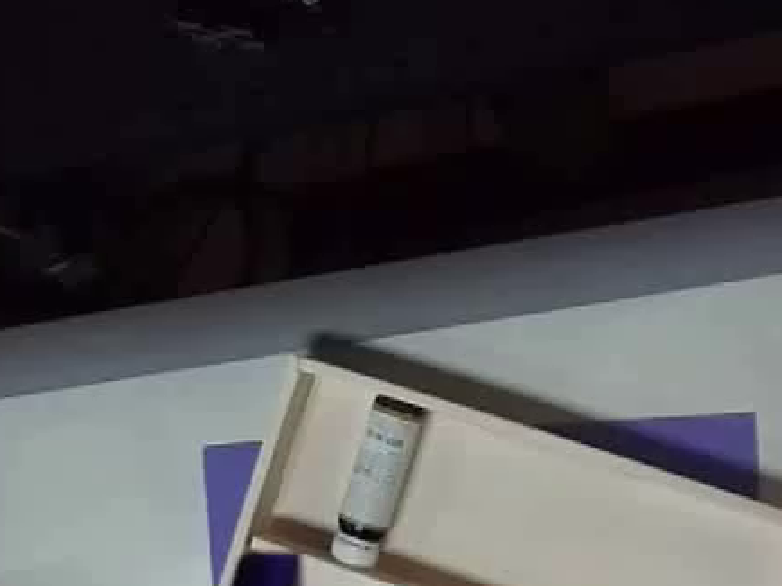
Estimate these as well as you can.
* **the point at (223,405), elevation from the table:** 0.0 centimetres.
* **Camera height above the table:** 60.7 centimetres.
